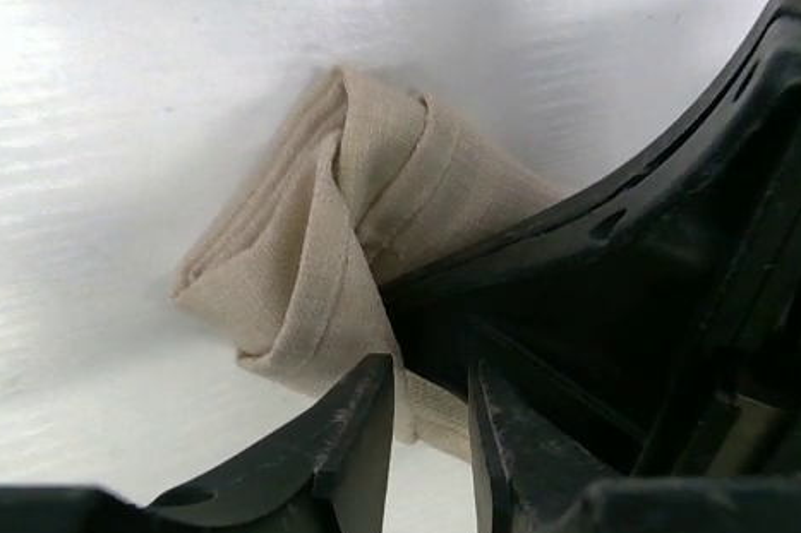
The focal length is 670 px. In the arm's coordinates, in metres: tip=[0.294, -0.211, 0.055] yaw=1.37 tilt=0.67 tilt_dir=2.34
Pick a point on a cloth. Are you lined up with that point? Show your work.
Cloth: at (376, 182)
Spot straight below the gripper: (369, 301)
Gap right in the picture ~ -0.002 m
Gap up in the picture ~ 0.037 m
Picture right, in the arm's axes = (cos(yaw), sin(yaw)) = (cos(1.37), sin(1.37)) = (0.199, 0.980)
Picture up, in the arm's axes = (-sin(yaw), cos(yaw)) = (-0.980, 0.199)
Move = gap right * picture right + gap up * picture up = -0.002 * (0.199, 0.980) + 0.037 * (-0.980, 0.199) = (-0.037, 0.005) m
Target = tip + move = (0.294, -0.211) + (-0.037, 0.005) = (0.257, -0.206) m
Length of the move = sqrt((-0.037)**2 + 0.005**2) = 0.037 m
Lined up (within 0.02 m)? 0.037 >= 0.02, so no
